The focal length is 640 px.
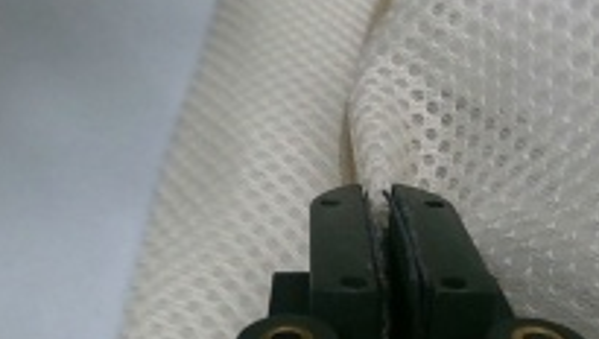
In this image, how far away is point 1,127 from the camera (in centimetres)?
17.2

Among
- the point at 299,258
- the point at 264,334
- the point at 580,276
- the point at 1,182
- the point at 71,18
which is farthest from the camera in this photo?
the point at 71,18

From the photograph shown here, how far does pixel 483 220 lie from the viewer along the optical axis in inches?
4.43

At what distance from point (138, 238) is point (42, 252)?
2.4 cm

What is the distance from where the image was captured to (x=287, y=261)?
122 millimetres

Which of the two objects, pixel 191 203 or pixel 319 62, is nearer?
pixel 191 203

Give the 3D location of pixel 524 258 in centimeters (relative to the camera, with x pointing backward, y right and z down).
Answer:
(-10.3, 3.7, 1.5)

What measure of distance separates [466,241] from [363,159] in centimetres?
4.0

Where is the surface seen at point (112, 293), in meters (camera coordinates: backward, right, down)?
(-0.137, -0.040, 0.027)

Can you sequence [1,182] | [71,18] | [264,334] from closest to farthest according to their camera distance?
[264,334] < [1,182] < [71,18]

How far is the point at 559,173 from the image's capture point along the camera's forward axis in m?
0.10

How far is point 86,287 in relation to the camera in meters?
0.14

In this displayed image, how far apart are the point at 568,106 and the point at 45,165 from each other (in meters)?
0.12

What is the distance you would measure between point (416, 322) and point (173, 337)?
54 mm

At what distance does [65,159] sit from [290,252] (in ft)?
0.23

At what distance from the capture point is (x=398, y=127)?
0.12 meters

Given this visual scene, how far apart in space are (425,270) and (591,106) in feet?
0.13

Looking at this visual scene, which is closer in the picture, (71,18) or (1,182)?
(1,182)

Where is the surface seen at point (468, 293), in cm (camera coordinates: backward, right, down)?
(-7.4, 2.0, 1.5)

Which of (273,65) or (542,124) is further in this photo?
(273,65)

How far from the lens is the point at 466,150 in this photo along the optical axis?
116 mm

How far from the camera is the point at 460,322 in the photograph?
2.95 inches

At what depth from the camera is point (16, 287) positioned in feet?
0.47
